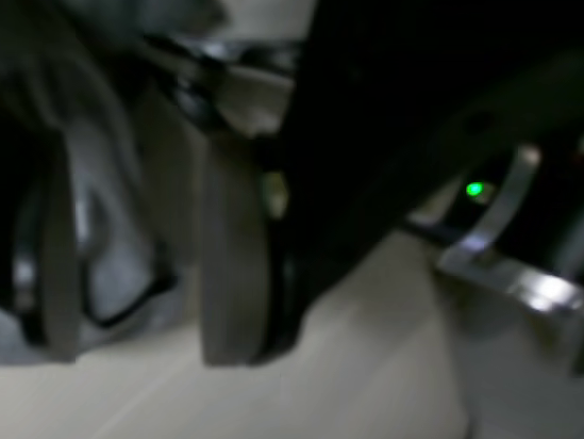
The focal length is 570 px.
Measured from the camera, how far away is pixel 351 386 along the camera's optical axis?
1.711ft

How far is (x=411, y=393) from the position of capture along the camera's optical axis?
600 mm

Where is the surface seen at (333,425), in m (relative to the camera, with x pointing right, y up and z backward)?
(0.040, -0.188, -0.532)

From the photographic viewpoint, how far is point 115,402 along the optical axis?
0.342 m

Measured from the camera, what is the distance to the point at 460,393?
67.1 centimetres

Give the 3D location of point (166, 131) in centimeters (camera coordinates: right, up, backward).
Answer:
(-4.8, 3.5, -22.4)

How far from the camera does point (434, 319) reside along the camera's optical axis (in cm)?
55.7

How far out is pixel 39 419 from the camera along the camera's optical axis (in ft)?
1.005

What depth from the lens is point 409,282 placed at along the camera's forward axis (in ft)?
1.646

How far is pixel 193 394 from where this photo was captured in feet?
1.273

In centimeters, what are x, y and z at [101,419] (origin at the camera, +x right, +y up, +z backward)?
(-11.7, -12.7, -33.9)

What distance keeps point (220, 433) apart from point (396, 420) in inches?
9.52

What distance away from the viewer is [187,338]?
0.359 meters
